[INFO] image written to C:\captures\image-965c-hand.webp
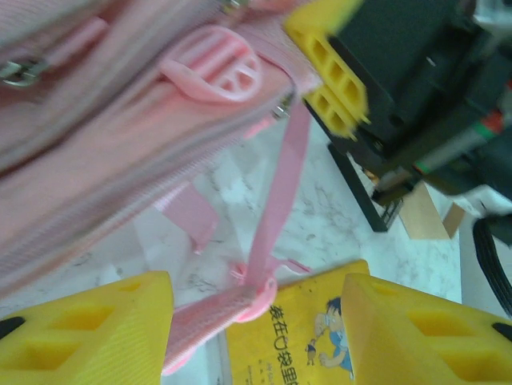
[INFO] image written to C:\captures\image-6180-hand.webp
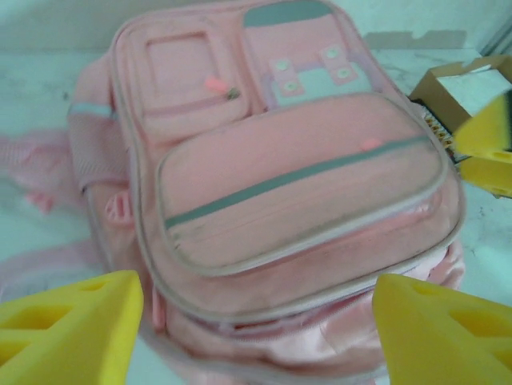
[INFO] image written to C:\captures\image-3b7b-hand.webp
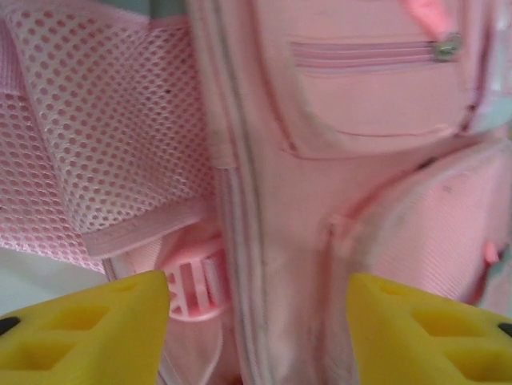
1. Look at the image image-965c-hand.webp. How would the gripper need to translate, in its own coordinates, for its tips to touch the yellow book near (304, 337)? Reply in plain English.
4.6 centimeters to the right, 20.6 centimeters down and 13.1 centimeters forward to get there.
